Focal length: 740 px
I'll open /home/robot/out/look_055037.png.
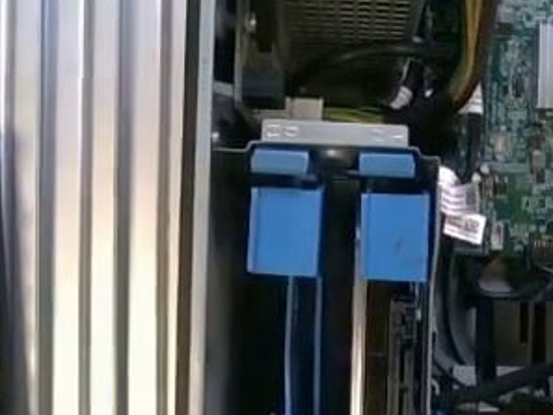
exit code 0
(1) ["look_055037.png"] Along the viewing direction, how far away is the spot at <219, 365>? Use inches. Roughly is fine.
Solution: 9
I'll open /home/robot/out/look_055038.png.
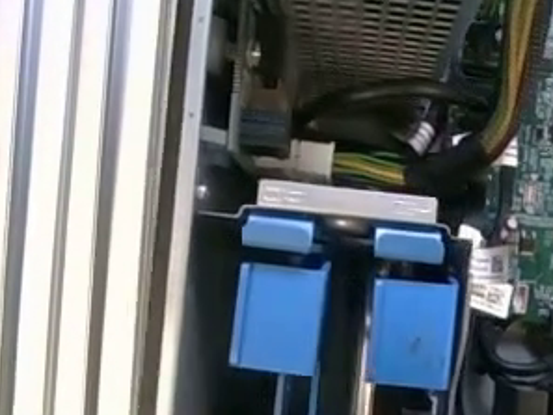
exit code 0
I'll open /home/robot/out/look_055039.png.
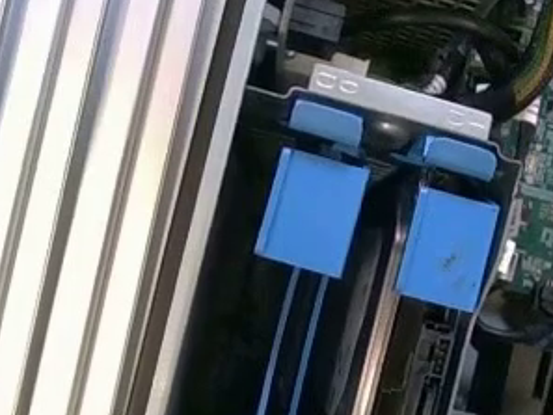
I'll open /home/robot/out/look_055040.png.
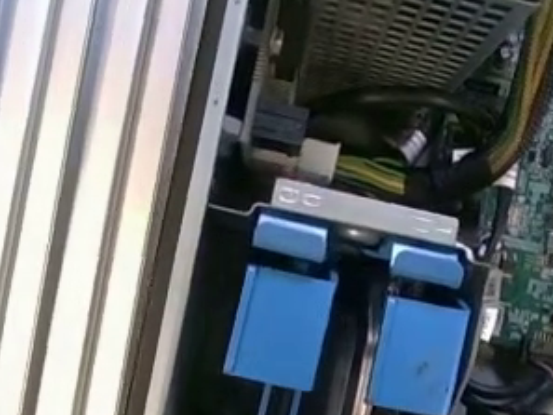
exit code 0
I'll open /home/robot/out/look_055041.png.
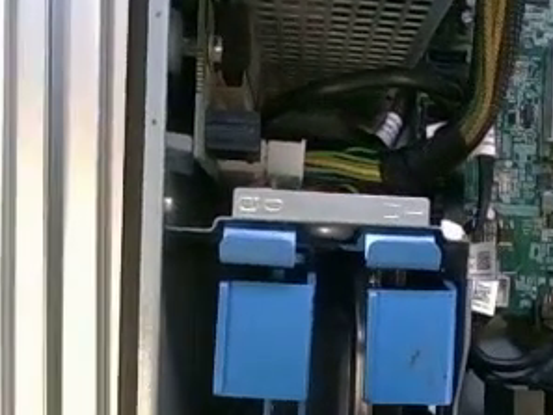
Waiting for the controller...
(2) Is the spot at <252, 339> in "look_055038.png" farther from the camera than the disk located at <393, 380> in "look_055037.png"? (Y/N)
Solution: N
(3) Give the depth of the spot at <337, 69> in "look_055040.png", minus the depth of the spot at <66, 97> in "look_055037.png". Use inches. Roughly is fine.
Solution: -6
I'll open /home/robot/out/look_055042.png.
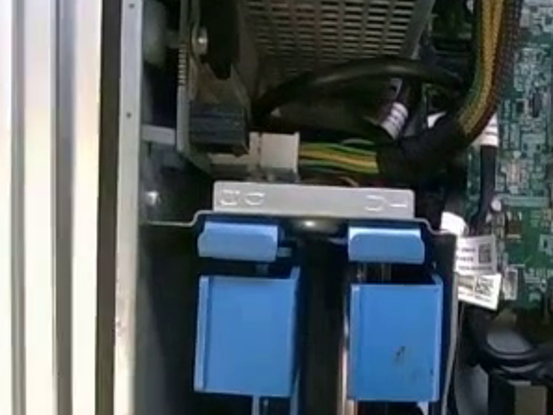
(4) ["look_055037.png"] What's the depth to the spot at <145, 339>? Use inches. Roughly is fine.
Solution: 15
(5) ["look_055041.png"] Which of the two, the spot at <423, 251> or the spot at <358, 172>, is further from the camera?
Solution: spot at <358, 172>
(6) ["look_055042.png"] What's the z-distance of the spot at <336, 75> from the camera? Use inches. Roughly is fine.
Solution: 9
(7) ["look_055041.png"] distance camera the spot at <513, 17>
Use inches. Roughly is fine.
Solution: 9
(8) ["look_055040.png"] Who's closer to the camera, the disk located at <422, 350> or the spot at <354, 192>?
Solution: disk located at <422, 350>
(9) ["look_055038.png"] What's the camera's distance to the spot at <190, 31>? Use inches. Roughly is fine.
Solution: 7
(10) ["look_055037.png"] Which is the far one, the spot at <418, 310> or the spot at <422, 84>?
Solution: spot at <422, 84>
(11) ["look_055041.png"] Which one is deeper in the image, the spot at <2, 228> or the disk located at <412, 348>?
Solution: spot at <2, 228>
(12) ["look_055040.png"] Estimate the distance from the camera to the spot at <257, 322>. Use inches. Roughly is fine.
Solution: 7
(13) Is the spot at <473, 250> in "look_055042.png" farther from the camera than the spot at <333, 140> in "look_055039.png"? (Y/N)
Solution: Y
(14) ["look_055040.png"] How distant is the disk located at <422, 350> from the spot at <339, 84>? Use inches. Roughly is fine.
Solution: 5
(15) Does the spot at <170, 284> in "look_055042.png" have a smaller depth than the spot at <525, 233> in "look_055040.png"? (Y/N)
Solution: Y
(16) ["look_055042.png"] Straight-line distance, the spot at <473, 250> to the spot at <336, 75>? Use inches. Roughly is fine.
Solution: 3
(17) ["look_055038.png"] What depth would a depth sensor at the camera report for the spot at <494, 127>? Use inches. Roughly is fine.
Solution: 10
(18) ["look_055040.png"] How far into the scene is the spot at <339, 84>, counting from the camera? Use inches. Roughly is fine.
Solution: 10
